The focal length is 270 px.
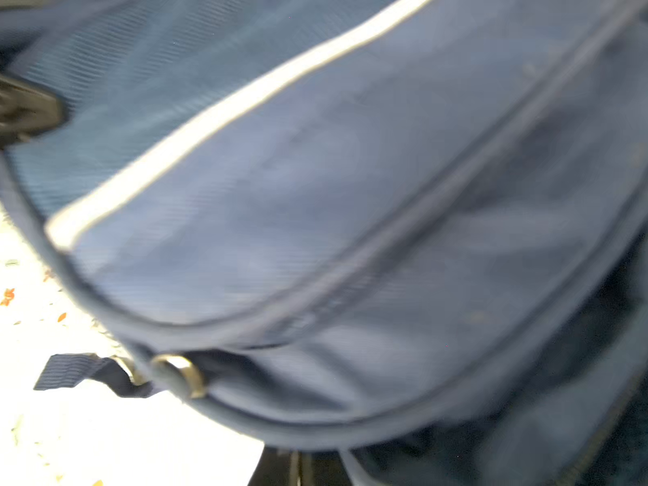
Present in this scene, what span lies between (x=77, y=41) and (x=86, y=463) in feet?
0.790

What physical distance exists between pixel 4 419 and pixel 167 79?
29.7 cm

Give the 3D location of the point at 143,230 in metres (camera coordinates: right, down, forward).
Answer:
(-0.046, -0.003, 0.066)

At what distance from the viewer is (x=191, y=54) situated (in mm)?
87

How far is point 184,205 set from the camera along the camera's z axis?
6.7cm

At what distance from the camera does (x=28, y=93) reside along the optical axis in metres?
0.078

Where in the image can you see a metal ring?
(178, 375)

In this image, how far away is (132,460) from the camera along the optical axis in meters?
0.175

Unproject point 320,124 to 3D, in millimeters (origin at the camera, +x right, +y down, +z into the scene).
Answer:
(-1, -29, 72)

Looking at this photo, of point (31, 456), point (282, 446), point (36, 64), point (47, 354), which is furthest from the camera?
point (47, 354)

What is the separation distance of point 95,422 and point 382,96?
26.7 cm

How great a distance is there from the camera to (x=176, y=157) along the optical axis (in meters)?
0.071

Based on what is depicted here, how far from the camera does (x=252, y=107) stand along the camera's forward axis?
0.242ft

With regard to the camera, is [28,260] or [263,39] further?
[28,260]

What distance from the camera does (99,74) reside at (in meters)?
0.087

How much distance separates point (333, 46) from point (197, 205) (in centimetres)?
6.0

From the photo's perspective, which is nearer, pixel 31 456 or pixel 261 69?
pixel 261 69

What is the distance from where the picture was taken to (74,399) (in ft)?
0.648
